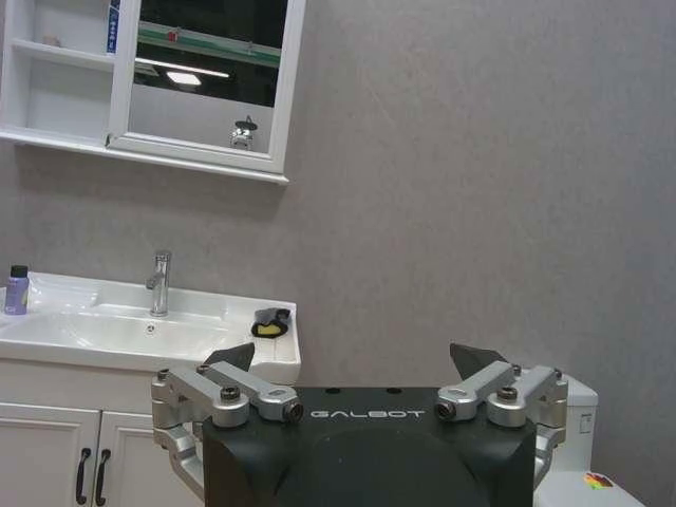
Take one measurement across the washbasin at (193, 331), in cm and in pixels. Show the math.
Physical size ≈ 68.6 cm
Endpoints: (21, 315), (297, 342)
Apparent size = √((297 - 21)² + (342 - 315)²) = 277 px
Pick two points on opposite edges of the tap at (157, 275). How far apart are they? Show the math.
Physical size ≈ 19.4 cm
Endpoints: (155, 316), (159, 251)
Apparent size = √((159 - 155)² + (316 - 251)²) = 65 px
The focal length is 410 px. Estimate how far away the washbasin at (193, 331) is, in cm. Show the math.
Depth = focal length · physical size / apparent size = 410 · 68.6 / 277 = 101.5 cm
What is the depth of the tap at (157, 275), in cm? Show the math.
Depth = focal length · physical size / apparent size = 410 · 19.4 / 65 = 122.4 cm
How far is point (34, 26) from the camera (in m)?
1.116
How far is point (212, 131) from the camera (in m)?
1.152
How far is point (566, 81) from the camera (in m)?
1.329
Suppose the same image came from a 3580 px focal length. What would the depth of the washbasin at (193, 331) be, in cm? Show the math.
Depth = focal length · physical size / apparent size = 3580 · 68.6 / 277 = 886.6 cm
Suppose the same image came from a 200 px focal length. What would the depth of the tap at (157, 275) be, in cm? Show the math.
Depth = focal length · physical size / apparent size = 200 · 19.4 / 65 = 59.7 cm
